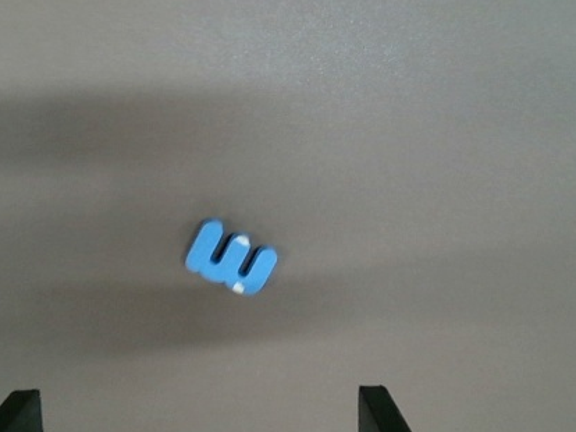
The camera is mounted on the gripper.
Looking at the spot at column 377, row 2 and the spot at column 381, row 413, the camera sits closer to the spot at column 381, row 413.
The spot at column 365, row 284 sits twenty-six centimetres from the camera.
Measured from the camera, the spot at column 500, row 85 is twenty-four centimetres away.
The spot at column 35, row 195 appears at a camera distance of twenty-two centimetres.
The z-distance from the camera to the spot at column 441, row 193 is twenty-five centimetres.
The spot at column 184, row 147 appears at a camera distance of twenty-three centimetres.
The spot at column 365, row 284 and the spot at column 35, row 195 sit about fifteen centimetres from each other.
